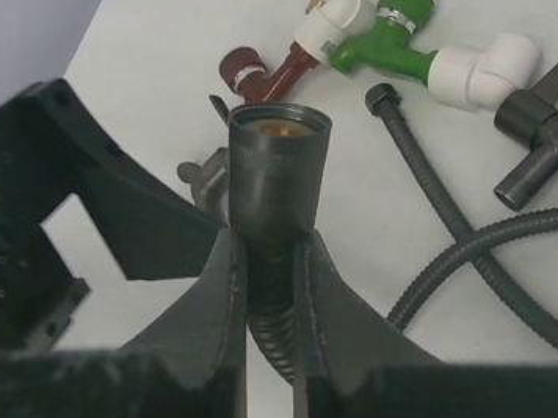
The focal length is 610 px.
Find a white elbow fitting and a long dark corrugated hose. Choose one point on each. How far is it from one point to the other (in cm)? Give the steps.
White elbow fitting: pixel (469, 79), depth ≈ 38.7 cm
Long dark corrugated hose: pixel (475, 246), depth ≈ 36.1 cm
Offset across the image ≈ 10.3 cm
Depth offset = 38.7 - 36.1 = 2.6 cm
Straight-line distance = sqrt(offset across the image^2 + depth offset^2) = sqrt(10.3^2 + 2.6^2) = 10.6 cm
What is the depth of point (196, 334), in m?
0.084
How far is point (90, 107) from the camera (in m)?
0.692
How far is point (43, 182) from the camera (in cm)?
25.7
